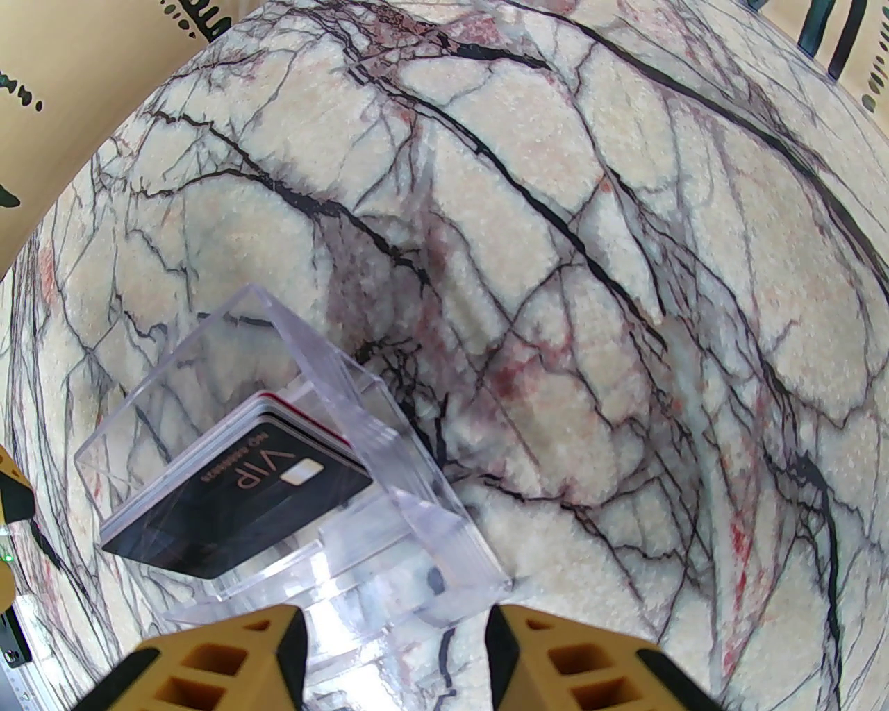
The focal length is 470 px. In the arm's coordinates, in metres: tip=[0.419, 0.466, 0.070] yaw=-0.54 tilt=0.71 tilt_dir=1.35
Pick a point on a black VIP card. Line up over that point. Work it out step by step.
Black VIP card: at (276, 480)
Where the gripper would land: (449, 546)
Offset right in the image ≈ -0.047 m
Offset up in the image ≈ 0.022 m
Image right, in the arm's axes = (cos(yaw), sin(yaw)) = (cos(-0.54), sin(-0.54)) = (0.858, -0.514)
Image up, in the arm's axes = (-sin(yaw), cos(yaw)) = (0.514, 0.858)
Move = offset right × image right + offset up × image up = -0.047 × (0.858, -0.514) + 0.022 × (0.514, 0.858) = (-0.029, 0.043) m
Target = tip + move = (0.419, 0.466) + (-0.029, 0.043) = (0.390, 0.509) m
Distance to move = √((-0.029)² + 0.043²) = 0.052 m
Lined up to begin with (within 0.02 m)? 0.052 ≥ 0.02, so no
